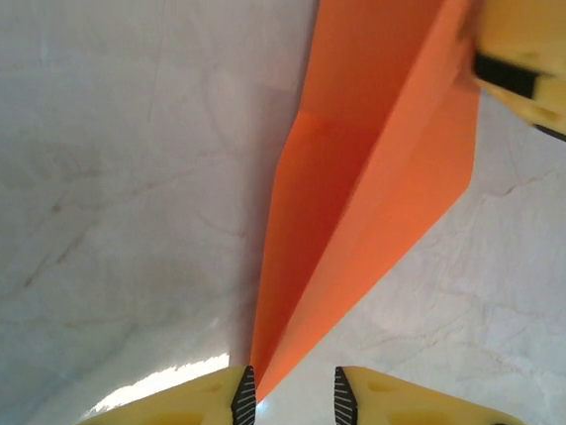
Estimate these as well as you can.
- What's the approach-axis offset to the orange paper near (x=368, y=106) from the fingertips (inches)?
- Roughly 1.8 inches ahead of the tips.
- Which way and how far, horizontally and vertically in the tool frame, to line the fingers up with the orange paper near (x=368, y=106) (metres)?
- You'd move 0.021 metres right and 0.058 metres up.
